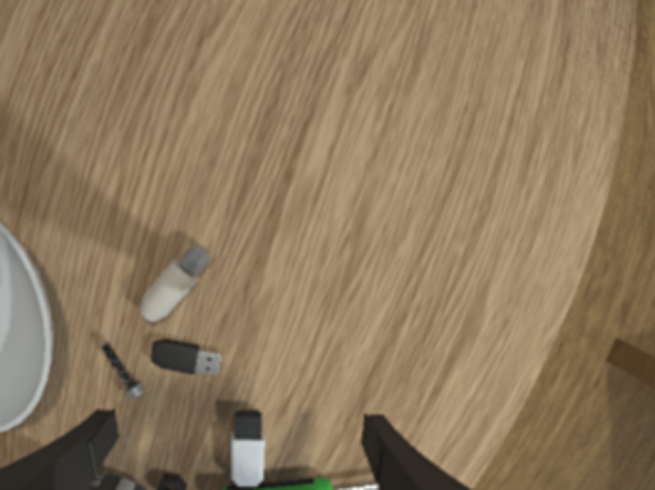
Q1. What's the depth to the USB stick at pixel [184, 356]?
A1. 7.8 inches

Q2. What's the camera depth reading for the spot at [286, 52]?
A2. 7.8 inches

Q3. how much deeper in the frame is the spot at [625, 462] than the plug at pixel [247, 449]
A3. 35.3 inches

